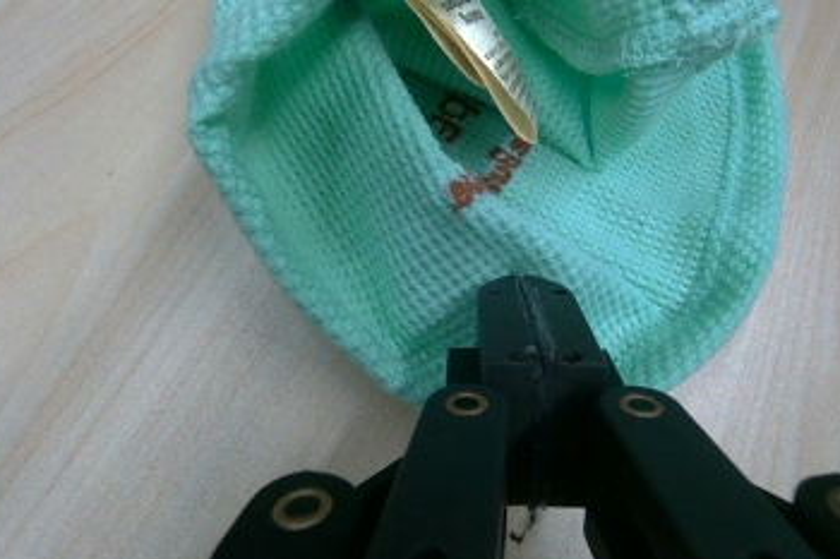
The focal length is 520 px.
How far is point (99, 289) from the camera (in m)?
0.109
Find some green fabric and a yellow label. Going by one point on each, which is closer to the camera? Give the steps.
Green fabric: at (639, 181), depth ≈ 11.3 cm
Yellow label: at (476, 49), depth ≈ 8.7 cm
Comparison: 8.7 < 11.3
Closer: yellow label
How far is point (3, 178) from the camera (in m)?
0.114
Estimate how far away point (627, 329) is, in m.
0.100
